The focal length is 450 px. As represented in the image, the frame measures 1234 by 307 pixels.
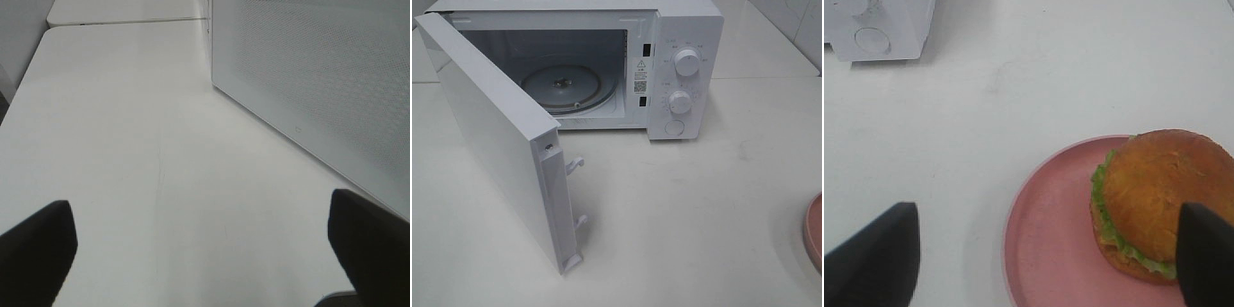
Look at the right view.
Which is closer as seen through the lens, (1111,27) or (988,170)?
(988,170)

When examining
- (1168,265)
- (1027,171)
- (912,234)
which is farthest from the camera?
(1027,171)

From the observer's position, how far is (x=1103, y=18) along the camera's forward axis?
1.894 ft

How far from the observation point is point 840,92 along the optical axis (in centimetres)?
51.3

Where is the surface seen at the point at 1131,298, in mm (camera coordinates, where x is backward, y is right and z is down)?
(-350, 78, 110)

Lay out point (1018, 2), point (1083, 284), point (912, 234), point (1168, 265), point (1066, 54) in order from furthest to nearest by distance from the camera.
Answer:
point (1018, 2) > point (1066, 54) > point (1083, 284) > point (1168, 265) > point (912, 234)

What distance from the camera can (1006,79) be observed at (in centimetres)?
51.3

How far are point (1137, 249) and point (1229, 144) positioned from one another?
195 millimetres

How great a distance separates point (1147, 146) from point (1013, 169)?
15.6 centimetres

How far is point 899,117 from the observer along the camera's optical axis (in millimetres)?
486

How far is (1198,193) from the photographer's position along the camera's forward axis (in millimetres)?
291

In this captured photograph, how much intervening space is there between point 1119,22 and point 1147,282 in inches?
13.69

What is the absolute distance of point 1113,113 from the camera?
0.474m

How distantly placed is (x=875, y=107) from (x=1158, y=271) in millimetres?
340

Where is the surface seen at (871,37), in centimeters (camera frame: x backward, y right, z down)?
(-49.2, -17.1, -12.6)

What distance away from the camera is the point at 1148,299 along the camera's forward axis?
1.144 feet

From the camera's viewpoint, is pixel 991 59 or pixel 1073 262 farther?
pixel 991 59

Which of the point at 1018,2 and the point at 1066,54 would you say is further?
the point at 1018,2

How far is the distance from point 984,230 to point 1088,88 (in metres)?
0.201

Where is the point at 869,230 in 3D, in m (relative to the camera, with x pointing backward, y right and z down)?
(-0.100, -0.034, 0.016)

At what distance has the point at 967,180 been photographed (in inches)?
16.99

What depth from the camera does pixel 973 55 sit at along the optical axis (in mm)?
542

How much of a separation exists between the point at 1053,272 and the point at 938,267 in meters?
0.094
